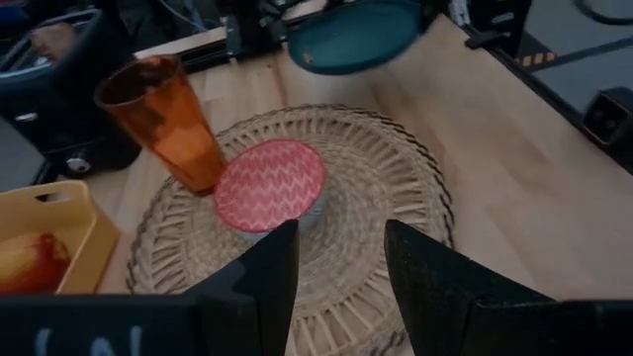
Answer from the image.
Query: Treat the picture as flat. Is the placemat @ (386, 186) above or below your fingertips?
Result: above
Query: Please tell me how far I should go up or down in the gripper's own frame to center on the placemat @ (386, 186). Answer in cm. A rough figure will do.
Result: 8 cm down
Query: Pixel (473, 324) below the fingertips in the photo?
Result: yes
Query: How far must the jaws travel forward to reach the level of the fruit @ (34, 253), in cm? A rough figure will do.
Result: 20 cm
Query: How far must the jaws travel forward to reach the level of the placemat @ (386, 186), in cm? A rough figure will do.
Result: 25 cm
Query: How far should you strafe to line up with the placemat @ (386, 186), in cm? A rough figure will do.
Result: 7 cm to the right
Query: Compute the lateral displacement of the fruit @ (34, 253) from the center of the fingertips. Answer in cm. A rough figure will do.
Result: 32 cm to the left
